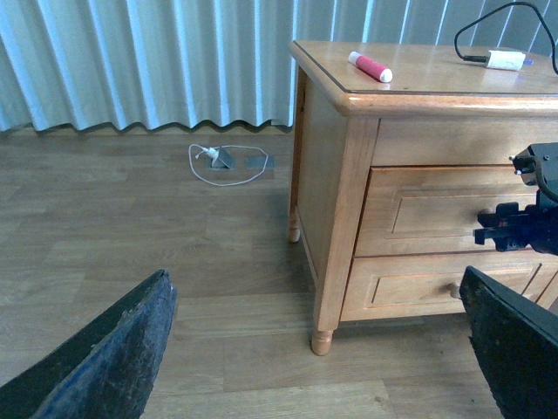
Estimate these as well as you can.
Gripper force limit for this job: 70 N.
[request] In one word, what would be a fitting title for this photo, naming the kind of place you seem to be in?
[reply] Room
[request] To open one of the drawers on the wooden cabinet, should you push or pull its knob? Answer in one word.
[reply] Pull
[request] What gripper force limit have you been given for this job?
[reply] 70 N
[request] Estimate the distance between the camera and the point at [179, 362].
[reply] 65.5 cm or so.
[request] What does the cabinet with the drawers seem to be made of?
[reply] It seems to be made of wood.
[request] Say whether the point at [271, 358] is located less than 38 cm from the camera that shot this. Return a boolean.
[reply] false
